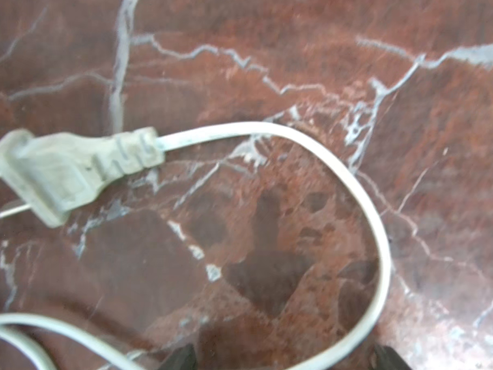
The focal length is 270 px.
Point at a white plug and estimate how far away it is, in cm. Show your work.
Pixel: (57, 169)
Opposite edges: (63, 133), (64, 222)
Span in the image = sqrt((64 - 63)^2 + (222 - 133)^2) = 89 px
Real span: about 3.2 cm
Distance from the camera = focal length * real span / span in the image = 270 * 3.2 / 89 = 9.7 cm
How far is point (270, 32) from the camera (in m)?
0.097
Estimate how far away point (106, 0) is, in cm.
10.3
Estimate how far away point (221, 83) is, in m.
0.100
